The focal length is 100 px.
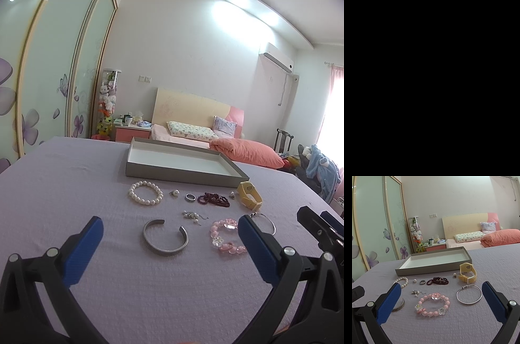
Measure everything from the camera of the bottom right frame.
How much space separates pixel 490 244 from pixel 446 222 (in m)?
1.278

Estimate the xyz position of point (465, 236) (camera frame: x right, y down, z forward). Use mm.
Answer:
(629, -496, 1953)

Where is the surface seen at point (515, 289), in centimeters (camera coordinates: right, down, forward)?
(21.5, 8.6, 18.9)

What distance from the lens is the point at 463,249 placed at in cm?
52.5

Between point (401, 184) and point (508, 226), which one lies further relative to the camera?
point (508, 226)

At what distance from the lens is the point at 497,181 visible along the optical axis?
5.428 ft

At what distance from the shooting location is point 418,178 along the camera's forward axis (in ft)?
6.119

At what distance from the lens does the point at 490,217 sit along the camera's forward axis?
2035mm

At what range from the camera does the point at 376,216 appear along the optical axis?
116.1 cm

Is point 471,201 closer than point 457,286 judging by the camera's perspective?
No

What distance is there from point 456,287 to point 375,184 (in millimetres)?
1824

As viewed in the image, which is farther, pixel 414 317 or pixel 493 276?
pixel 493 276

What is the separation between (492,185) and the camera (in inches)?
68.47

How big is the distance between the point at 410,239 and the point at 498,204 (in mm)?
2583

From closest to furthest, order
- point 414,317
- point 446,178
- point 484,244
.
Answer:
point 414,317
point 484,244
point 446,178

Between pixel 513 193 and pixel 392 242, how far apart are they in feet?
11.777

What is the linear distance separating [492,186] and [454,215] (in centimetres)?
151.5

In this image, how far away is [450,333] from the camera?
0.148m

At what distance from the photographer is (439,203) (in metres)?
2.097

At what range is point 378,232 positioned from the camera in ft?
3.963

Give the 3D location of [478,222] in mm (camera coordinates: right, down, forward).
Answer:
(1054, -927, 2109)

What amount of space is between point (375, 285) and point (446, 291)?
32.4 centimetres

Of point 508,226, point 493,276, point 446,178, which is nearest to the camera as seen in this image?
point 493,276
